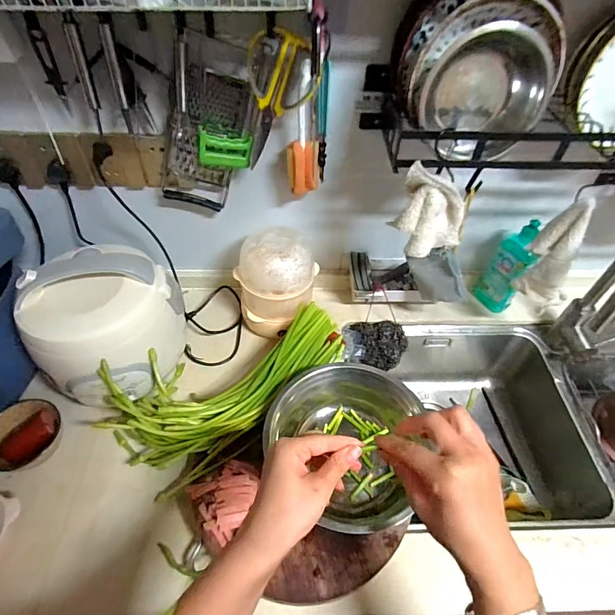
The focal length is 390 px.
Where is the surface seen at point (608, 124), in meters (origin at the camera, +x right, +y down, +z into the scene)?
(0.426, -0.259, 0.550)

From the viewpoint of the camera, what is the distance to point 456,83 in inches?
19.37

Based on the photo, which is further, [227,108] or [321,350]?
[321,350]

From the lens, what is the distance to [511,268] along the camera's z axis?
29.56 inches

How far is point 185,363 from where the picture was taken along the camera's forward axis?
718 millimetres

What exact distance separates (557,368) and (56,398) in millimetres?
951

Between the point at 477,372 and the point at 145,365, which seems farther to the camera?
the point at 477,372

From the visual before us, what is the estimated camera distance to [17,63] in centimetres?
51.0

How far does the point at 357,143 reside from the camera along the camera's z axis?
0.632 m

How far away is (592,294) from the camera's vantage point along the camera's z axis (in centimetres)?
70.3

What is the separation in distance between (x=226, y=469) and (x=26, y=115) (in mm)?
603

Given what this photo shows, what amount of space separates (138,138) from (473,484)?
64.1cm

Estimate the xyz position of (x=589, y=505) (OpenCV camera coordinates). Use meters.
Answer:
(0.478, 0.336, 0.660)

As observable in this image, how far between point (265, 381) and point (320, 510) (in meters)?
0.302

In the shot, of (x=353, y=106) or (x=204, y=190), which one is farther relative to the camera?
(x=204, y=190)

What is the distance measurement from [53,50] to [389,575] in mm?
817

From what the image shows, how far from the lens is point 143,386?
63.7cm

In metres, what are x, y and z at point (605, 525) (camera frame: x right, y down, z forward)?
(0.440, 0.322, 0.575)

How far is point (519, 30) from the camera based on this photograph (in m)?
0.434

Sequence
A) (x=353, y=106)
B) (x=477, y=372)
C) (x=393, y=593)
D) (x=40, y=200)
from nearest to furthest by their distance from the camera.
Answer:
(x=393, y=593), (x=353, y=106), (x=40, y=200), (x=477, y=372)

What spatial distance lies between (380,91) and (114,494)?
2.396 feet

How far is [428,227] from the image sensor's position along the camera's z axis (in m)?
0.533

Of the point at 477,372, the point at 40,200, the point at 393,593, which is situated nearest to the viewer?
the point at 393,593
